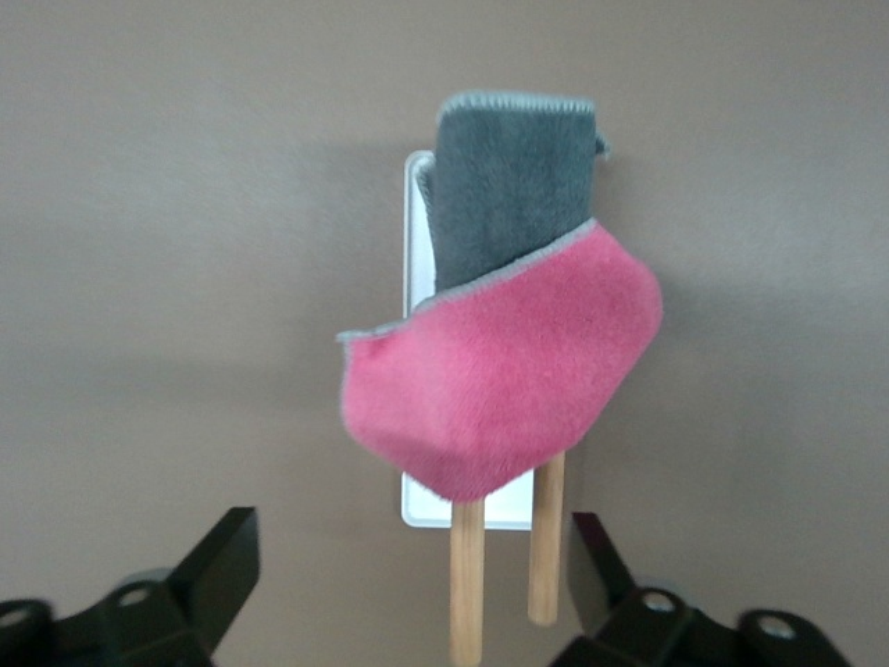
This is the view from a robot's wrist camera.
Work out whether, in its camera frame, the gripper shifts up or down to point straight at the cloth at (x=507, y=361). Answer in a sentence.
Move up in the image.
